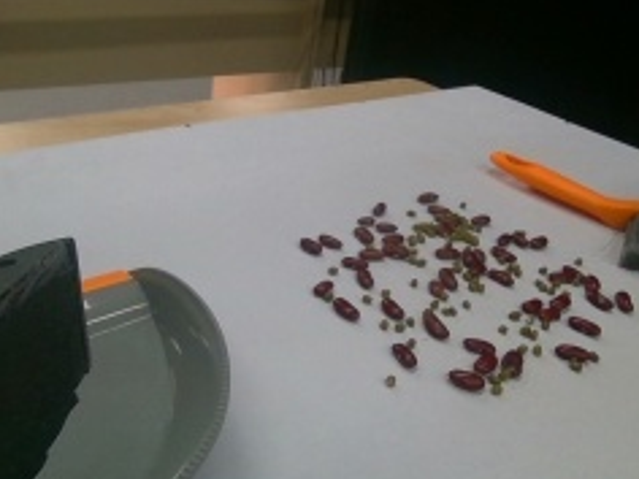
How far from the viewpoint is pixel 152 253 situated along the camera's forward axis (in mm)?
316

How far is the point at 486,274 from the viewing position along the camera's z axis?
1.132ft

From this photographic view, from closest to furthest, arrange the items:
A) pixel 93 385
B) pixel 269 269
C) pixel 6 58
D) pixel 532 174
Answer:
pixel 93 385
pixel 269 269
pixel 532 174
pixel 6 58

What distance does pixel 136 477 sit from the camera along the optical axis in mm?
193

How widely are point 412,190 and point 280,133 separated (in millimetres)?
130

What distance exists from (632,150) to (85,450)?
0.588 metres

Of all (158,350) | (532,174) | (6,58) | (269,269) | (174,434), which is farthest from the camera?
(6,58)

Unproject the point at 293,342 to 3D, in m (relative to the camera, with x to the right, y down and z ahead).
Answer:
(-0.012, 0.047, 0.269)

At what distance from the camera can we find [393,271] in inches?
13.10

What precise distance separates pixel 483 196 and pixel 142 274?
0.270 metres

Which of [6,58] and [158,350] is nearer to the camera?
[158,350]

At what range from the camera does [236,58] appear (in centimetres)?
180.6

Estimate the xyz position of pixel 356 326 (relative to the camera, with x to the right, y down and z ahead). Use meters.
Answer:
(0.018, 0.042, 0.286)

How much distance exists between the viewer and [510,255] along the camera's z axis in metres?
0.363

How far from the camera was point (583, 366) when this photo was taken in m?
0.284

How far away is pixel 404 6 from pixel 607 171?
97.3cm

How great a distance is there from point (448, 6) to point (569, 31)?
12.63 inches

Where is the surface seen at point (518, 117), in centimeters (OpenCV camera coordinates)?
(21.4, -13.1, 63.8)

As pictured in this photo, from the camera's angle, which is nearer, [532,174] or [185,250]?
[185,250]

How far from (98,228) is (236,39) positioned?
156.5cm

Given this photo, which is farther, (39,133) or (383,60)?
(383,60)

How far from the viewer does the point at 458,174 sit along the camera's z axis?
474 mm

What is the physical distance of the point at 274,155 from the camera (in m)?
0.455
